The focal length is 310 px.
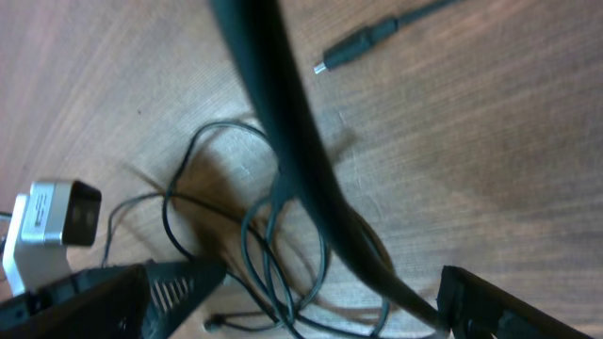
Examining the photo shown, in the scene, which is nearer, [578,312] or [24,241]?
[578,312]

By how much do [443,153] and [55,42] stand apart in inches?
14.43

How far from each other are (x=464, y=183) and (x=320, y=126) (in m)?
0.072

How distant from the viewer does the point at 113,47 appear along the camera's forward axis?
247 millimetres

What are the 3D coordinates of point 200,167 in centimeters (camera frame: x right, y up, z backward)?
(-7.0, 0.1, -21.9)

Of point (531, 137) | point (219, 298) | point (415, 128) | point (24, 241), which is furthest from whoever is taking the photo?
point (219, 298)

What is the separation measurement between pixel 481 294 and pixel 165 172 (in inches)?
9.02

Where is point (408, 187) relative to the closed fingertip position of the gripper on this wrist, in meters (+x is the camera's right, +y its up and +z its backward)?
(0.051, 0.026, -0.047)

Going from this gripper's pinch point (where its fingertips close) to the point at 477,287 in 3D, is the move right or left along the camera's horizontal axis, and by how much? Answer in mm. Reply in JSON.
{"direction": "right", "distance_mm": 46}

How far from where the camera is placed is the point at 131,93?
0.246 m

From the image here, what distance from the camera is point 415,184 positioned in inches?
5.51

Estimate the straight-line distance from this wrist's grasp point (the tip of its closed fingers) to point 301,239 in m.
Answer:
0.088

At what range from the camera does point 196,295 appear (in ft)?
0.614

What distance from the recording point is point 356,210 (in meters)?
0.159

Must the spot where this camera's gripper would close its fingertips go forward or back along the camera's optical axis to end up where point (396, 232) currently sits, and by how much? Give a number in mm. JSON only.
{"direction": "forward", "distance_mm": 55}

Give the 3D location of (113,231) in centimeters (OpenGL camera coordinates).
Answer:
(-19.3, -6.5, -31.7)

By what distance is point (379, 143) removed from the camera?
0.145 metres

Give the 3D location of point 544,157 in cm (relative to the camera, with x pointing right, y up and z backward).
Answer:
(9.1, 0.4, -11.2)

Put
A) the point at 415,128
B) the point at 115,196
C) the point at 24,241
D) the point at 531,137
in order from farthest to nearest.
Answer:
1. the point at 115,196
2. the point at 24,241
3. the point at 415,128
4. the point at 531,137

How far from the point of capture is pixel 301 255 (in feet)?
0.607

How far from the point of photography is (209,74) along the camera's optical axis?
0.195m

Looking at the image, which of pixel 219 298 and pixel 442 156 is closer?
pixel 442 156

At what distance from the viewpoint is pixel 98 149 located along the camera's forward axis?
29.8 cm

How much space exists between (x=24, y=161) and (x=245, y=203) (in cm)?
41.6

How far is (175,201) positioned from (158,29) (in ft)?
0.421

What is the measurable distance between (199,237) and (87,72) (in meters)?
0.189

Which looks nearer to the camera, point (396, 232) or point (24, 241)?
point (396, 232)
